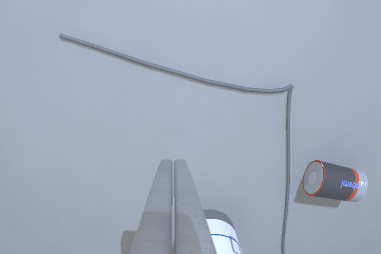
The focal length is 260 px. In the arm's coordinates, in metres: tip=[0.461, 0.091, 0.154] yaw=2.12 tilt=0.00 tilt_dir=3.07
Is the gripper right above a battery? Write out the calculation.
Battery: pixel (334, 182)
Spot straight below the gripper: (172, 124)
Offset right in the picture ≈ 0.141 m
Offset up in the picture ≈ -0.043 m
Picture right, in the arm's axes = (cos(yaw), sin(yaw)) = (cos(2.12), sin(2.12)) = (-0.522, 0.853)
Picture up, in the arm's axes = (-sin(yaw), cos(yaw)) = (-0.853, -0.522)
Move = offset right × picture right + offset up × picture up = 0.141 × (-0.522, 0.853) + (-0.043) × (-0.853, -0.522) = (-0.037, 0.143) m
Target = tip + move = (0.461, 0.091) + (-0.037, 0.143) = (0.424, 0.234) m
Distance to move = √((-0.037)² + 0.143²) = 0.148 m
Lined up (within 0.02 m)? 0.148 ≥ 0.02, so no
